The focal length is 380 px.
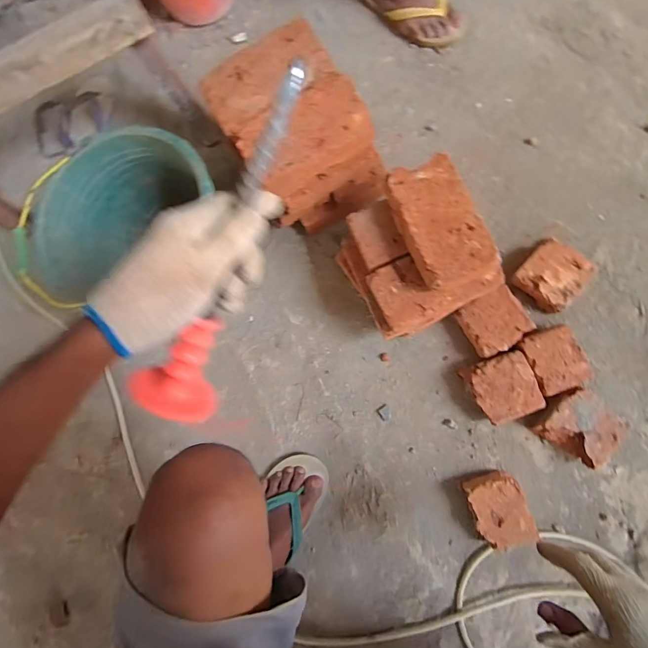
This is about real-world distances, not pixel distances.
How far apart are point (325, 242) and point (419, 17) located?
0.506 meters

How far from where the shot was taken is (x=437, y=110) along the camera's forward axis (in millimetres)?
773

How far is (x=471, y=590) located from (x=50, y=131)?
1.275 m

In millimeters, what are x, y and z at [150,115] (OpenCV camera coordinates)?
(-396, -479, 867)

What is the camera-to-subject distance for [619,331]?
659 millimetres

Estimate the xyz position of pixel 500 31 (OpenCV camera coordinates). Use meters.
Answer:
(0.364, -0.605, 0.759)

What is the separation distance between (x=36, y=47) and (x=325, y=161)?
0.450 m

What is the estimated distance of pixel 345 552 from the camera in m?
0.668

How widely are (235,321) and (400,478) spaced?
0.436 m

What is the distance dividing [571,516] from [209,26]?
122.1cm

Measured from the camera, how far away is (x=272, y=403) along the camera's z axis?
2.426 ft

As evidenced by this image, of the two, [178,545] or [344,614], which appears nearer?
[178,545]

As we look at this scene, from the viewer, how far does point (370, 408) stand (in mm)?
710

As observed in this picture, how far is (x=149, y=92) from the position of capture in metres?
0.864

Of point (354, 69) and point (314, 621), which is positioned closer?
point (314, 621)

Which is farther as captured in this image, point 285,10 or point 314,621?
point 285,10

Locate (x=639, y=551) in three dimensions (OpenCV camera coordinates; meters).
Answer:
(0.494, 0.356, 0.591)

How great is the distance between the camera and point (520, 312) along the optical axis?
25.56 inches

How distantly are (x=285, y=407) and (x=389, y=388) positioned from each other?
0.201 meters

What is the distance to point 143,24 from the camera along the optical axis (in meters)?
0.587

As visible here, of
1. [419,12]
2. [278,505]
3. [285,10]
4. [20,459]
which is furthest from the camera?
[285,10]

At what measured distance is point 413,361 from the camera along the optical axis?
71.7 cm

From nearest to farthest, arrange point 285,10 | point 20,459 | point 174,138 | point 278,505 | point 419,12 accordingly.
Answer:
point 20,459 → point 174,138 → point 278,505 → point 419,12 → point 285,10
